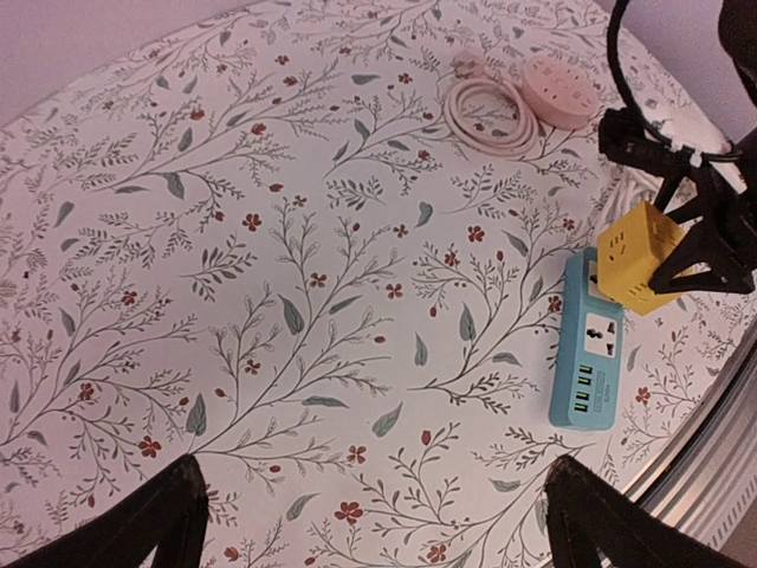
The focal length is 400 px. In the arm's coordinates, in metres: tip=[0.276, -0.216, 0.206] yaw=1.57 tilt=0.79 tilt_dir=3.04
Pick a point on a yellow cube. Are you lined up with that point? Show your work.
Yellow cube: at (645, 236)
Where the gripper would land if it went straight down: (346, 442)
Offset right in the picture ≈ 0.205 m
Offset up in the picture ≈ 0.132 m
Picture right, in the arm's axes = (cos(yaw), sin(yaw)) = (cos(1.57), sin(1.57)) = (0.001, 1.000)
Picture up, in the arm's axes = (-sin(yaw), cos(yaw)) = (-1.000, 0.001)
Move = offset right · picture right + offset up · picture up = 0.205 · (0.001, 1.000) + 0.132 · (-1.000, 0.001) = (-0.132, 0.205) m
Goal = tip + move = (0.276, -0.216) + (-0.132, 0.205) = (0.144, -0.011) m
Distance to move = √((-0.132)² + 0.205²) = 0.244 m
Lined up (within 0.02 m)? 0.244 ≥ 0.02, so no
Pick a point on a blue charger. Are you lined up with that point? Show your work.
Blue charger: at (587, 375)
Where the gripper would land if it went straight down: (346, 442)
Offset right in the picture ≈ 0.190 m
Offset up in the picture ≈ 0.044 m
Picture right, in the arm's axes = (cos(yaw), sin(yaw)) = (cos(1.57), sin(1.57)) = (0.001, 1.000)
Picture up, in the arm's axes = (-sin(yaw), cos(yaw)) = (-1.000, 0.001)
Move = offset right · picture right + offset up · picture up = 0.190 · (0.001, 1.000) + 0.044 · (-1.000, 0.001) = (-0.044, 0.190) m
Goal = tip + move = (0.276, -0.216) + (-0.044, 0.190) = (0.232, -0.026) m
Distance to move = √((-0.044)² + 0.190²) = 0.195 m
Lined up (within 0.02 m)? 0.195 ≥ 0.02, so no
